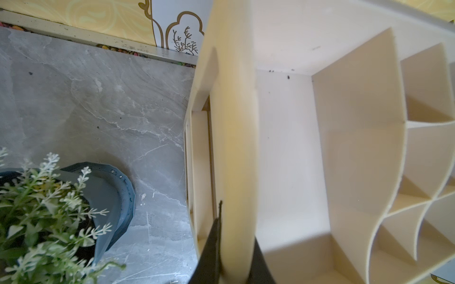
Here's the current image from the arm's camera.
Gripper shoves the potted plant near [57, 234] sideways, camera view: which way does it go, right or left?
Left

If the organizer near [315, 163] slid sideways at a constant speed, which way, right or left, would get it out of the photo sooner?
Right

